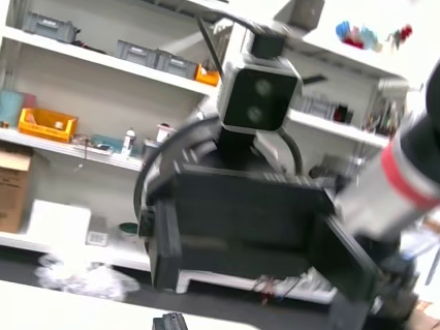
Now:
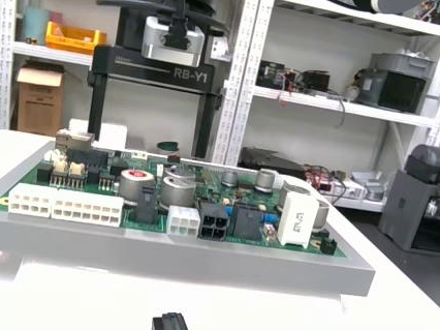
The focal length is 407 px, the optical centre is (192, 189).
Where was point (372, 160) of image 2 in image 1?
hidden
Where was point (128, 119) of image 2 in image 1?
[91, 200]
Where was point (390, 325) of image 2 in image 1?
out of view
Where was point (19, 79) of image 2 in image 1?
out of view
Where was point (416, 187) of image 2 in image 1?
hidden
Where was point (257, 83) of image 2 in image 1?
hidden
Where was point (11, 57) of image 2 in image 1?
out of view
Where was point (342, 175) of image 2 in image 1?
hidden
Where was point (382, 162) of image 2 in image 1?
hidden
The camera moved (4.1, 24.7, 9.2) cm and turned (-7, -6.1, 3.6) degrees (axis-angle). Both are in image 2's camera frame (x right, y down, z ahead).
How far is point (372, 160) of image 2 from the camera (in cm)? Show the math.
Same point in image 1: hidden, so can't triangulate
Estimated depth ~ 317.8 cm
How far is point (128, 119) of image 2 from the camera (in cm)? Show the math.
Same point in image 1: (91, 200)
Lens distortion: small
With the camera's turn undone = (91, 200) rotated by (7, 6.1, -3.6) degrees = (135, 155)
Disparity in y = 155 - 119 = 36 px
Pixels from centre = 155 - 189 = -34 px
Depth = (focal length * move down - pixels from centre * move ahead) / disparity = (407 * 24.7 - (-34) * 9.2) / 36 = (10052.9 - (-312.8)) / 36 = 10365.7 / 36 = 287.9 cm
